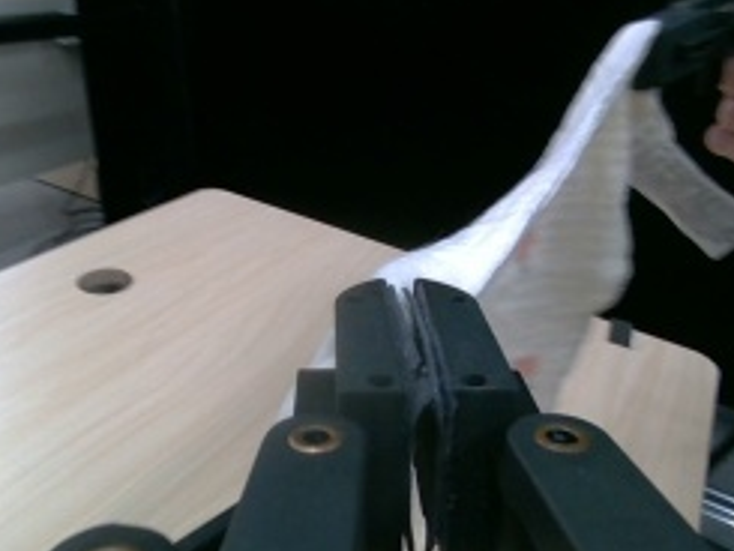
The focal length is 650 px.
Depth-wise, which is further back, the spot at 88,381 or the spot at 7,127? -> the spot at 7,127
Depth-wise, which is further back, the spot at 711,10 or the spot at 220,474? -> the spot at 220,474
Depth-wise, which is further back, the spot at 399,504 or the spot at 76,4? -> the spot at 76,4
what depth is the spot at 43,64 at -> 70.7 inches
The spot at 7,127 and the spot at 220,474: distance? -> 67.5 inches
